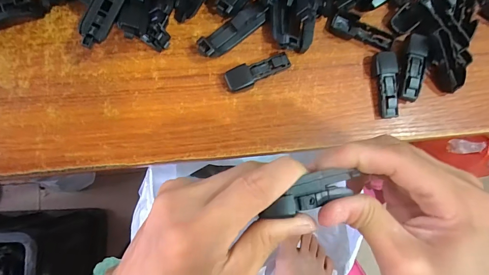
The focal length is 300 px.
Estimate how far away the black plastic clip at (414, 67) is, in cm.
23.8
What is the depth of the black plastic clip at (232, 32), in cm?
23.0
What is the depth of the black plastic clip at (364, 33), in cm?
24.3
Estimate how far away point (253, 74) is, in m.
0.228
